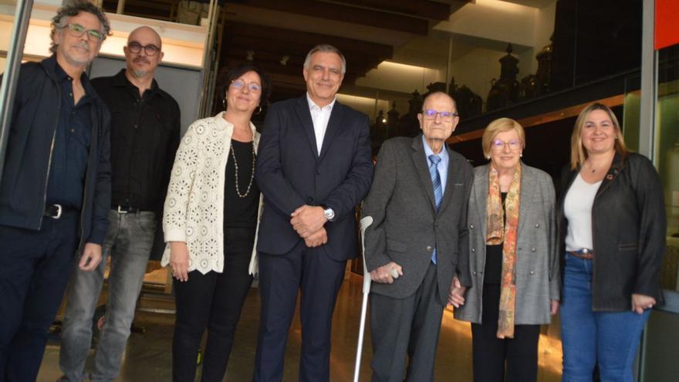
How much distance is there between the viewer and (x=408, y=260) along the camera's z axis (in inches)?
98.5

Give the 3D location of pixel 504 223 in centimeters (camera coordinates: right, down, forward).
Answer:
(80, 16, 267)

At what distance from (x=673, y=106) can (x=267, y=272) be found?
7.45 feet

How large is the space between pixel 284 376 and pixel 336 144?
1760 mm

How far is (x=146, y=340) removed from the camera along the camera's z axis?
422cm

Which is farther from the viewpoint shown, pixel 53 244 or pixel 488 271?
pixel 488 271

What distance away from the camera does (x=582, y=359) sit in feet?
8.35

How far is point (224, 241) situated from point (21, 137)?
3.09ft

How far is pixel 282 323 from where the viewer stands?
2479mm

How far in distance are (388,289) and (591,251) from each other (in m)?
0.97

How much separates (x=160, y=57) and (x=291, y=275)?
1.45m

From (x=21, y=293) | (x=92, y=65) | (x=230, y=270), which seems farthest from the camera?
(x=92, y=65)

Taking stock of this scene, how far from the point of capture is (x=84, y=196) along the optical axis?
230 centimetres

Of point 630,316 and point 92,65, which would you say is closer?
point 630,316

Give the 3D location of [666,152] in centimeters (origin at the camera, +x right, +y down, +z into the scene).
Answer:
(172, -20, 289)

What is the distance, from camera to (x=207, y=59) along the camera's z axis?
432 centimetres

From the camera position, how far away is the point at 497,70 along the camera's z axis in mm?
9570

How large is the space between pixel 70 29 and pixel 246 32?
863 centimetres

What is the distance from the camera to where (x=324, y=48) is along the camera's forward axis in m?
2.71

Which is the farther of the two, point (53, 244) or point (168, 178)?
point (168, 178)

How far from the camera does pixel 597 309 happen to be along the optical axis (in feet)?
8.14

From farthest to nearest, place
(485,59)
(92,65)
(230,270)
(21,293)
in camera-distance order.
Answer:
(485,59) → (92,65) → (230,270) → (21,293)

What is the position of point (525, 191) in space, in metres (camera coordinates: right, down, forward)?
(0.92, 0.00, 2.71)
